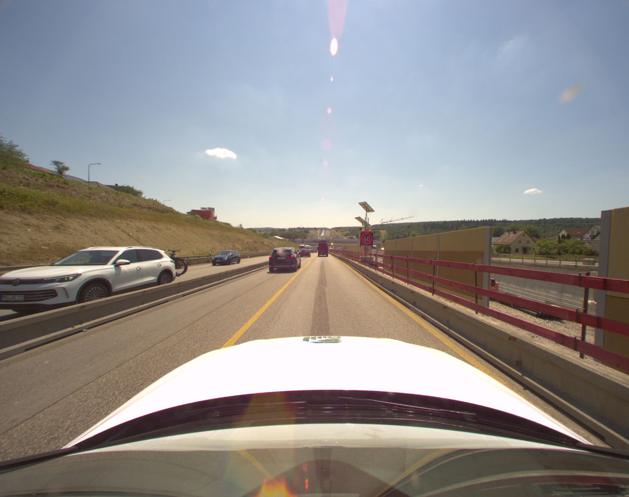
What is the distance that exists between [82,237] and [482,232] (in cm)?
2892

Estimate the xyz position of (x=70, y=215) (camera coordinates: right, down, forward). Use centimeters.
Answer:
(-2241, -279, 2120)

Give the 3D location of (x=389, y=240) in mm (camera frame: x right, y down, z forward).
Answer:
(8909, -804, 29572)

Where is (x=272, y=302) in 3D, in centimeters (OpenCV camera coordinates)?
(-130, 155, 663)

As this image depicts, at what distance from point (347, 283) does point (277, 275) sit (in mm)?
4661

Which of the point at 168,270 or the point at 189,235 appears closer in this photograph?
the point at 168,270

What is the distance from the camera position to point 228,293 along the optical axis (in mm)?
8201

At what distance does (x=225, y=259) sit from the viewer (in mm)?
23205

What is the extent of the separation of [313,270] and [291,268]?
68.3 inches

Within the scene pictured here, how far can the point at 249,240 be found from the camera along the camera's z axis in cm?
7143

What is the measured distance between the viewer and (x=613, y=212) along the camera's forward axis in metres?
6.76

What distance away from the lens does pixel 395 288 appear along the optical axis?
7.14 metres

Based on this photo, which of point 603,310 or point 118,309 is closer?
point 118,309

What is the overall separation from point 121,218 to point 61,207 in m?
6.22

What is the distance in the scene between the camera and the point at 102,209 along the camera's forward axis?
85.3ft

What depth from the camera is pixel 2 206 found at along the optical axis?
54.1ft

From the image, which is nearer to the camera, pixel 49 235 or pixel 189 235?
pixel 49 235

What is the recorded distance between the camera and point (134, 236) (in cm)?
2550

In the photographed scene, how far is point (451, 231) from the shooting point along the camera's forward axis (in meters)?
15.3

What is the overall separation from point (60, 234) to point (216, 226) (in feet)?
130

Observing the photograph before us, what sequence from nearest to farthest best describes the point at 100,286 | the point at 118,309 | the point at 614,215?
the point at 118,309
the point at 100,286
the point at 614,215

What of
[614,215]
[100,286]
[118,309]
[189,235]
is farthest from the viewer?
[189,235]

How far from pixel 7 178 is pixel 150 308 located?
3804cm
